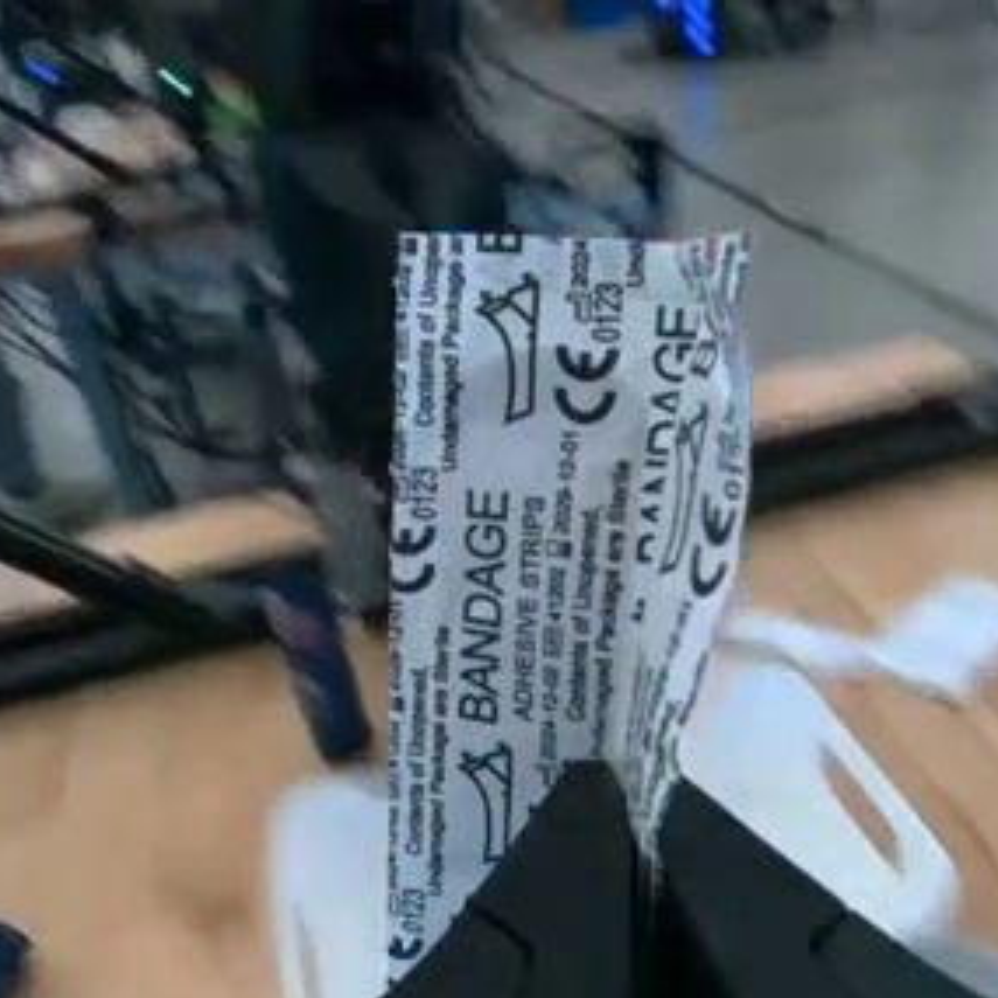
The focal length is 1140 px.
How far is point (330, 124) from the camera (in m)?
0.361
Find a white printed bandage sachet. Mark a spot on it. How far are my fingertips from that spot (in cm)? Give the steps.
Where the fingertips would meet: pixel (632, 821), depth ≈ 10.9 cm
White printed bandage sachet: pixel (572, 348), depth ≈ 9.5 cm
Ahead = object depth - fingertip depth = 9.5 - 10.9 = -1.4 cm
Right of the fingertips ≈ -0.6 cm
Down from the fingertips ≈ -4.2 cm
Total distance = sqrt(ahead^2 + right^2 + down^2) = sqrt((-1.4)^2 + (-0.6)^2 + (-4.2)^2) = 4.5 cm
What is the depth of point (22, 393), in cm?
225.1
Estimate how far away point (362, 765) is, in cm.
54.0
